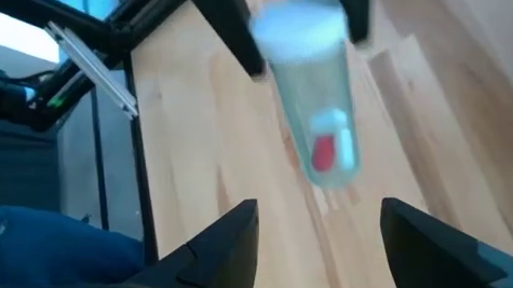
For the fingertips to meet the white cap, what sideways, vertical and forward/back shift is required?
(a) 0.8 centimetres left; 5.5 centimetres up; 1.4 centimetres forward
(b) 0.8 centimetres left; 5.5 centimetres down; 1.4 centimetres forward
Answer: (a) 0.8 centimetres left; 5.5 centimetres up; 1.4 centimetres forward
